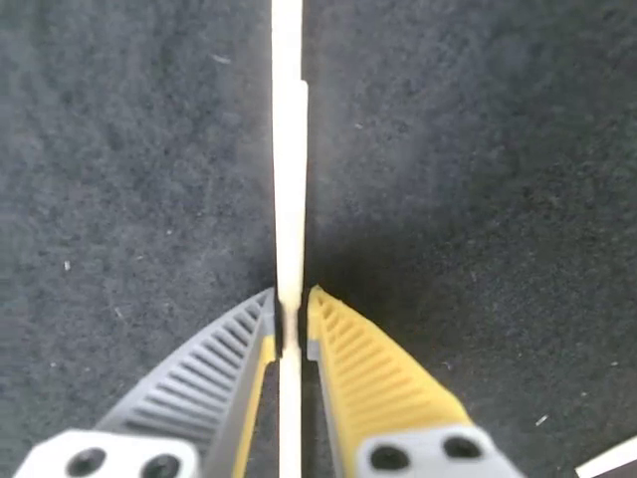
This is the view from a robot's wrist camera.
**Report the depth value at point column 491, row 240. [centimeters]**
12.3 centimeters

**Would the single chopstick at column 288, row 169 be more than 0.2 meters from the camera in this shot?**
No

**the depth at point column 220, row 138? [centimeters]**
10.8 centimeters

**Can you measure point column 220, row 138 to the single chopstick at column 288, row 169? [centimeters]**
1.8 centimeters

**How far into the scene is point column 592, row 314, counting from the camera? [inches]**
5.1 inches

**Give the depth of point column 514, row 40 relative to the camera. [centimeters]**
10.4 centimeters

